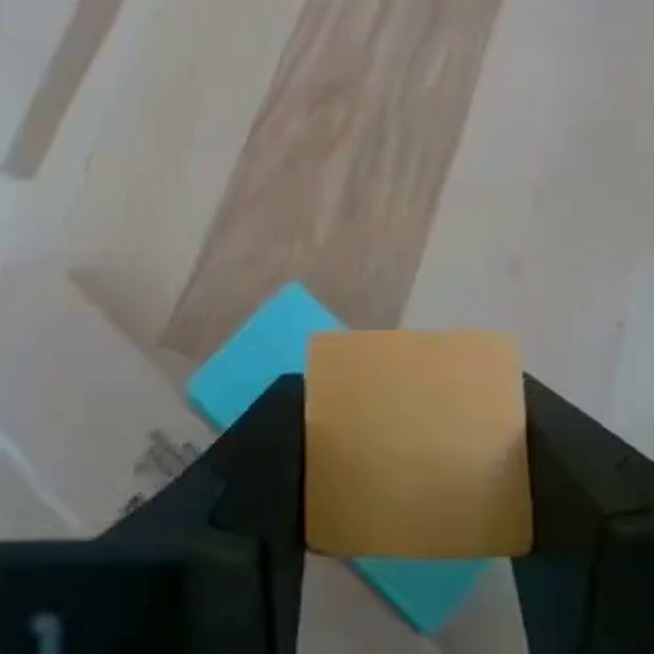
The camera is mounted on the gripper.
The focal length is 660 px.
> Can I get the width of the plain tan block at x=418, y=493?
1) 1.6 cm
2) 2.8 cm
2
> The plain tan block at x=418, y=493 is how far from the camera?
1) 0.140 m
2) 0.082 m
2
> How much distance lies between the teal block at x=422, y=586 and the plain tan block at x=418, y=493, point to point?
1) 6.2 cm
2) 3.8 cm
2
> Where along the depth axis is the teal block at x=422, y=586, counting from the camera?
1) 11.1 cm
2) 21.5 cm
1
